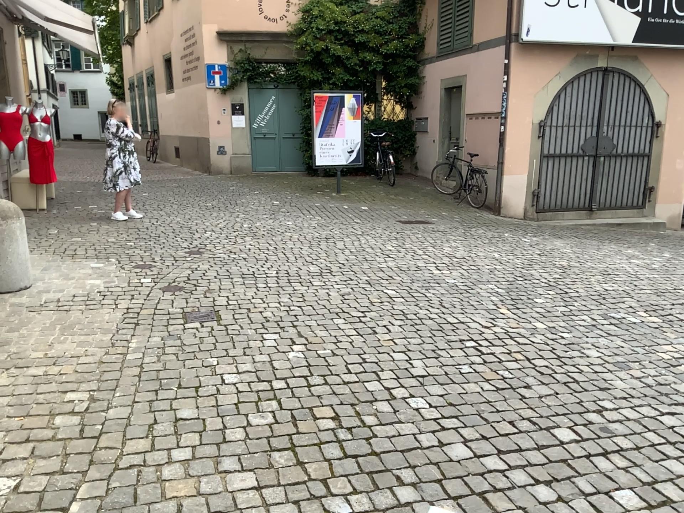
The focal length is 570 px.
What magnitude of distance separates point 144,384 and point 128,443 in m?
0.56

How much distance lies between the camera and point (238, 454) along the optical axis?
2391 millimetres

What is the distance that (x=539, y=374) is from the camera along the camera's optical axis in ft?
11.1

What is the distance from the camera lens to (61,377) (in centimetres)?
299

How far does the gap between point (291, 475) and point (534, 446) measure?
3.72 feet

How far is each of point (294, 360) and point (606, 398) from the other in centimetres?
177

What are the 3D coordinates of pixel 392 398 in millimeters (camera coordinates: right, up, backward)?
(296, -739, -2961)

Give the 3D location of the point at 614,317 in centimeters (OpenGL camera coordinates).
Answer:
(229, -50, -466)

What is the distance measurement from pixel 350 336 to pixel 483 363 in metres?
0.88

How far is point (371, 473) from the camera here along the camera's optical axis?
2.32 m

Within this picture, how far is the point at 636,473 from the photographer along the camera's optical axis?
2.44 metres

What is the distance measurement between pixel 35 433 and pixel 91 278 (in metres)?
2.62

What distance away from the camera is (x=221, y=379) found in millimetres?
3061

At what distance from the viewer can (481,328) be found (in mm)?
4152

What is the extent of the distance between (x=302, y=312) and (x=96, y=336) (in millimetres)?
1426

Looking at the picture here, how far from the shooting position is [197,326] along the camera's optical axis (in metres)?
3.84

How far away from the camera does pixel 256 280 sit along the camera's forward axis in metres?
4.98

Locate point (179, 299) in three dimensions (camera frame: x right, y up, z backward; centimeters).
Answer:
(-122, -33, -440)
